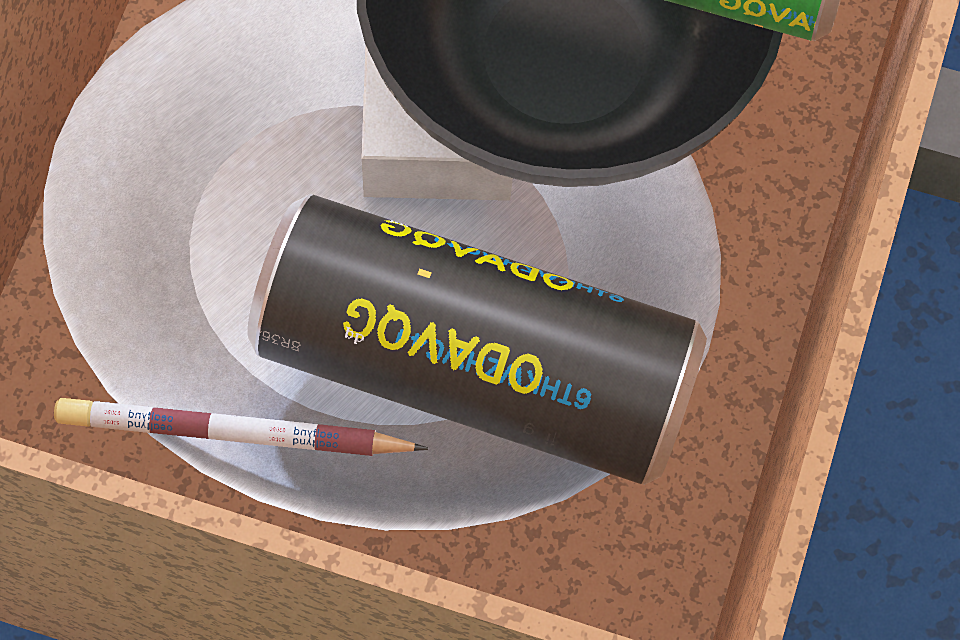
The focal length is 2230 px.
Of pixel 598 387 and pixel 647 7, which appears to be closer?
pixel 598 387

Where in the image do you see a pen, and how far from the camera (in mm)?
(228, 428), 673 mm

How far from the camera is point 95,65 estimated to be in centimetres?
85.5

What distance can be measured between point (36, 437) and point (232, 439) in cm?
15.7

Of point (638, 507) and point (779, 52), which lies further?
point (779, 52)

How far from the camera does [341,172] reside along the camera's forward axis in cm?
76.9

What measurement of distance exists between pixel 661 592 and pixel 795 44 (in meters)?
0.227

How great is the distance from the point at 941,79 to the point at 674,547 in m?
0.202

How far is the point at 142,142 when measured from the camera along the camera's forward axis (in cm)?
75.0

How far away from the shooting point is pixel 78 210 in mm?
723

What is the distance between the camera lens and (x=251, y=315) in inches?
26.62

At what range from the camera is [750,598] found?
2.063ft

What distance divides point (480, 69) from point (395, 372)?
0.120 m

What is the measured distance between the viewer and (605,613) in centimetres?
78.6

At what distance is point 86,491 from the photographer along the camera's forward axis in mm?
573

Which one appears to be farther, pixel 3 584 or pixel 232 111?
pixel 232 111

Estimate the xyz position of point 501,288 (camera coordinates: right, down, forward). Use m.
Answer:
(0.006, -0.009, 0.670)

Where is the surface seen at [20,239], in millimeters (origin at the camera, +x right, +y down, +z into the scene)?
(-171, -30, 829)
